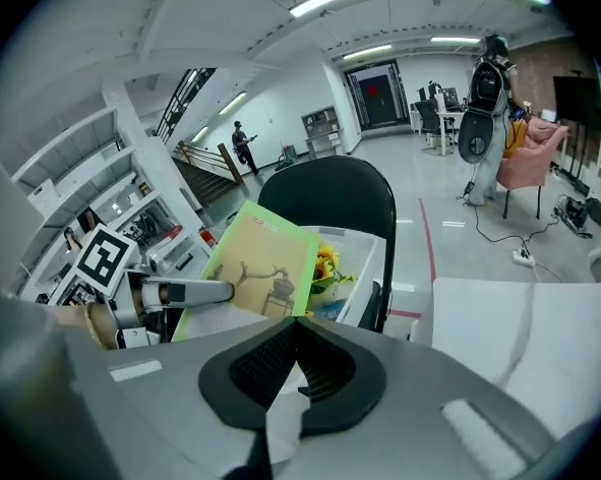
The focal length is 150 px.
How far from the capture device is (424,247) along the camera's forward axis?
926 millimetres

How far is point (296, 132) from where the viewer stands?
3.61m

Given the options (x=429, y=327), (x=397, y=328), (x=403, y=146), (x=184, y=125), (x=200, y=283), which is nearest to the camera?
(x=200, y=283)

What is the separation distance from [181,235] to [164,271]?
339 mm

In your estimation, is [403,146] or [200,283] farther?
[403,146]

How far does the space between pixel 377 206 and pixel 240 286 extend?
1.024ft

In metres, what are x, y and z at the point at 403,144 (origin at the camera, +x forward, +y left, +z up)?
(2.980, -2.502, 2.305)

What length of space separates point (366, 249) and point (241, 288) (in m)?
0.29

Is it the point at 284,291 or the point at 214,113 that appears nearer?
the point at 284,291

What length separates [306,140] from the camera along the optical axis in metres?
3.46

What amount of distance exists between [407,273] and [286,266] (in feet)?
3.10

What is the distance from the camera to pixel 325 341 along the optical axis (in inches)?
2.97

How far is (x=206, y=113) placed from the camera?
3525mm

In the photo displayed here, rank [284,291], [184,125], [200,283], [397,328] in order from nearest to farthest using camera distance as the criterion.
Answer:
[200,283]
[284,291]
[397,328]
[184,125]

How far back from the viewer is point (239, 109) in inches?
142.28

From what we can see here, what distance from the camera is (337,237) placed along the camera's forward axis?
1.310 ft

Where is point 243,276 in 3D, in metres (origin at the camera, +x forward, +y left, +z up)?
(0.198, 0.077, -0.049)

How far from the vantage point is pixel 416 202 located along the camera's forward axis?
1.31 metres

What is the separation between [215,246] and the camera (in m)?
1.61

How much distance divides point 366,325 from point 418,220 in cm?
120.1

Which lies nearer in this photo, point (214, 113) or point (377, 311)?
point (377, 311)

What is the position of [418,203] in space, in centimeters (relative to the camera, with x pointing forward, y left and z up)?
(128.7, -116.8, 35.7)

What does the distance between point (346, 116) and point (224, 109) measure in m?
3.51
